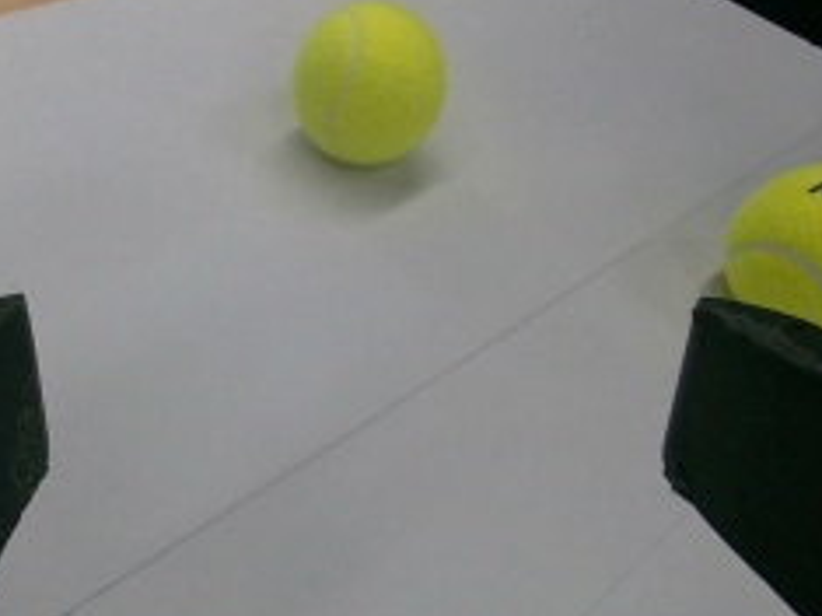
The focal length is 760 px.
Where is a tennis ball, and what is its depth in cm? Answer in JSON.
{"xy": [372, 75], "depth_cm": 30.1}
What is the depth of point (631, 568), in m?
0.243
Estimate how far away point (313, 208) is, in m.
0.326
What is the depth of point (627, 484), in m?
0.262
